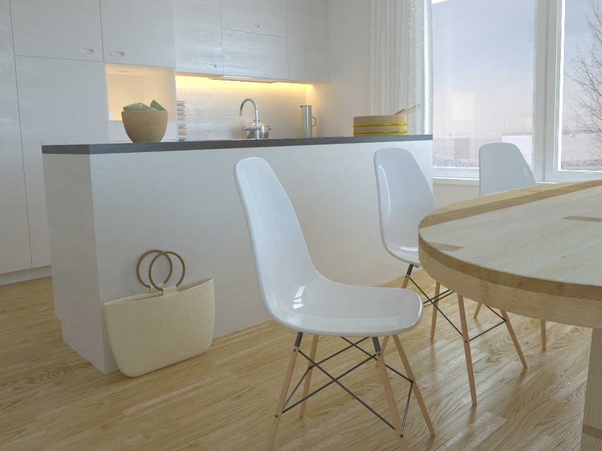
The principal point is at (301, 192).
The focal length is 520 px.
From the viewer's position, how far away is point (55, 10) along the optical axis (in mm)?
3617

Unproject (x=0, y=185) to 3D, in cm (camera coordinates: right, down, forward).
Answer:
(-199, -5, 345)

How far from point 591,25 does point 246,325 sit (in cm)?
333

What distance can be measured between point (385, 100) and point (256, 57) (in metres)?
1.33

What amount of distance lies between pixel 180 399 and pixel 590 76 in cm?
367

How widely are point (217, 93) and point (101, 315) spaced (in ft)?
11.3

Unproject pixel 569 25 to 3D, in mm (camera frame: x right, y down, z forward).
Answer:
(2056, -1279, 3977)

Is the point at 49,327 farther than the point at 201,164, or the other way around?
the point at 49,327

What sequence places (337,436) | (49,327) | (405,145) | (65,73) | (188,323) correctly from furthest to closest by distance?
(65,73) → (405,145) → (49,327) → (188,323) → (337,436)

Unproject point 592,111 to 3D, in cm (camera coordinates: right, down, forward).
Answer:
(220, -61, 392)

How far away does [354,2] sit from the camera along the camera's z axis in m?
5.39

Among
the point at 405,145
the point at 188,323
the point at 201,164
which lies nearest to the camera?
the point at 188,323

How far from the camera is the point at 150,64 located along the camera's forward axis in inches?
162

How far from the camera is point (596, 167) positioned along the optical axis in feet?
12.9

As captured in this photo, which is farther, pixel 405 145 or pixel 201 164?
pixel 405 145

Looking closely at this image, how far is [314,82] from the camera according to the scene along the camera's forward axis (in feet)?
18.8

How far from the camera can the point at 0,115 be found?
3.43 m

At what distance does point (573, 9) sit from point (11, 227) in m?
4.36

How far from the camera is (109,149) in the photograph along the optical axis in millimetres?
2108

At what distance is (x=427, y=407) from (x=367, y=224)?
4.98 feet

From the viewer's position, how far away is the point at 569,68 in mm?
4005

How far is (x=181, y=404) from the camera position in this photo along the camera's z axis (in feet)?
6.21

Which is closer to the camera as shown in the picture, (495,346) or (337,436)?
(337,436)
